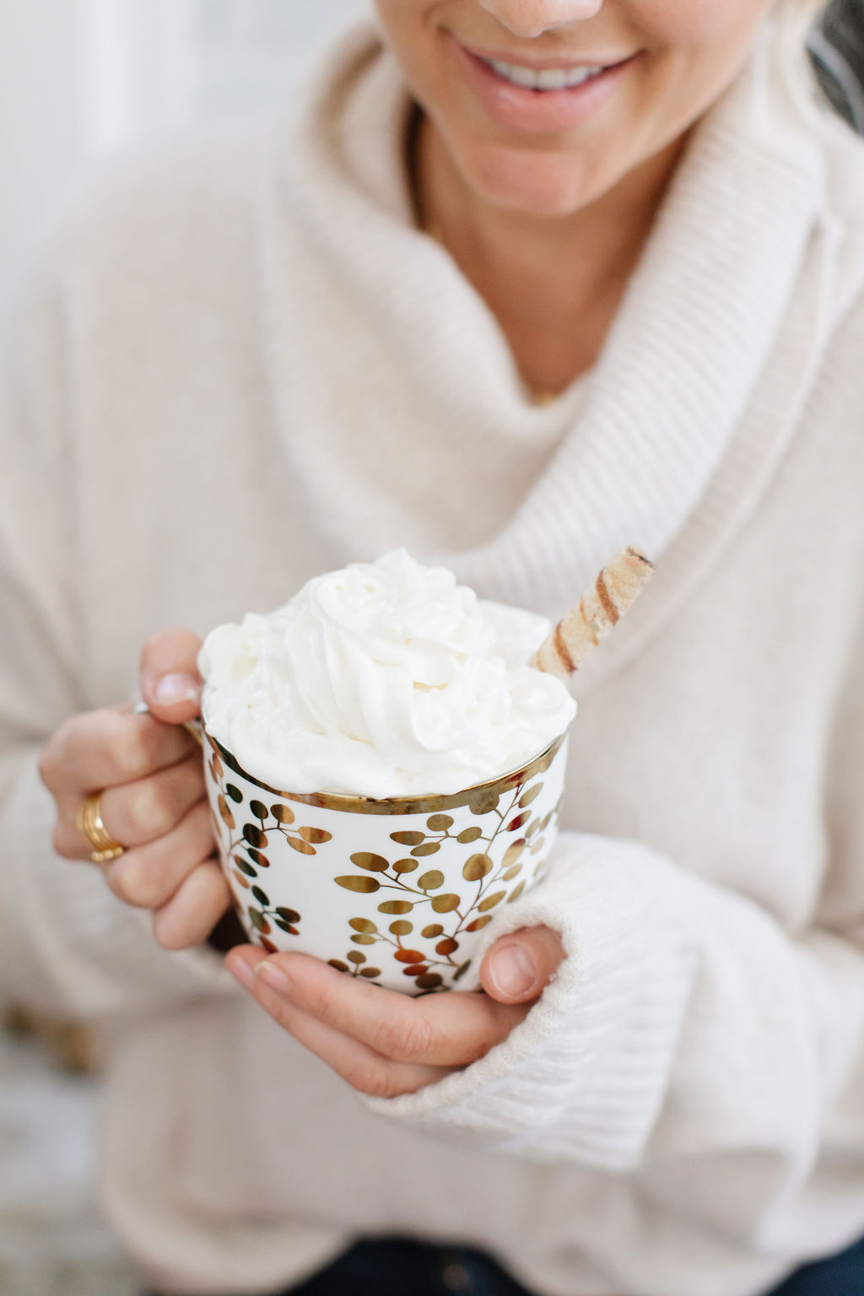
Determine whether the white ceramic mug is located at a distance greater than 20 cm from the camera.
yep

Does the camera see the rolled wafer cookie straw at a greater distance than the ribbed knit collar at (461, 396)?
nope

Please tell me the depth of the sweater cuff at (580, 1017) as seen from the camera.
51.2 cm from the camera.

Identify the one closer to the camera: point (826, 386) or the whipped cream swirl.
The whipped cream swirl, it seems.

I need to know: is point (410, 889) nearer the camera than point (434, 411) is?
yep

